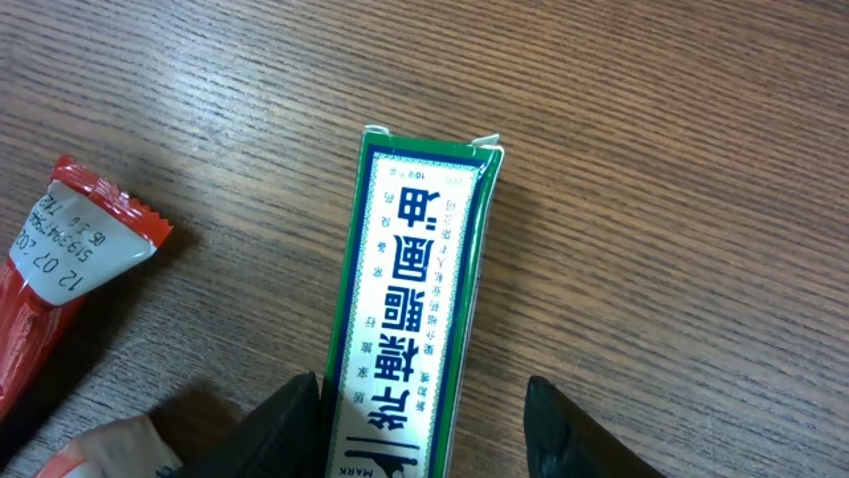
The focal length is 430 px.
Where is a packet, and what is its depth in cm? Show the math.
Pixel: (426, 179)
Opposite edges: (340, 294), (471, 315)
Size in pixels = sqrt((471 - 340)^2 + (315 - 294)^2) = 133 px
Actual size ≈ 2.8 cm
Distance from the camera = focal length * actual size / size in pixels = 430 * 2.8 / 133 = 9.1 cm
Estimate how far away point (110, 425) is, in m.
0.109
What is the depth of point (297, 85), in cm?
12.8
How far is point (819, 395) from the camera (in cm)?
11.6
